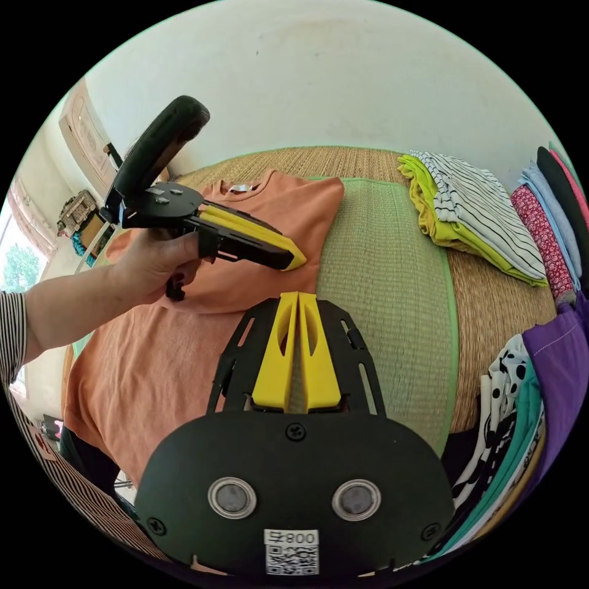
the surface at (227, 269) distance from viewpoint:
25 centimeters.
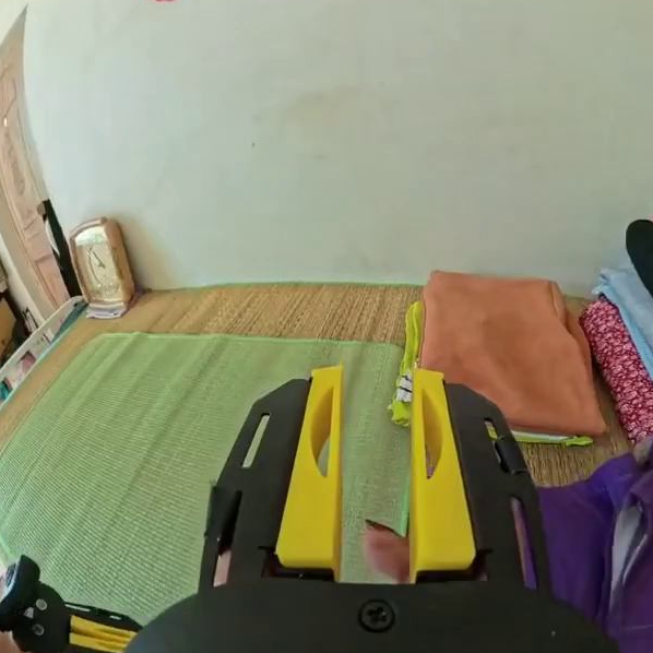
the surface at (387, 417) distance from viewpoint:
56 centimeters.
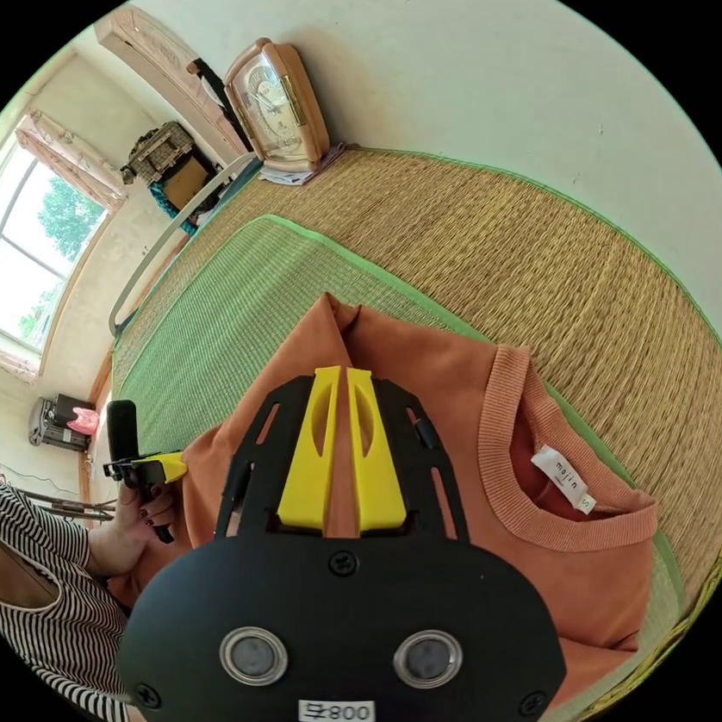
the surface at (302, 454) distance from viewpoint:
7 centimeters.
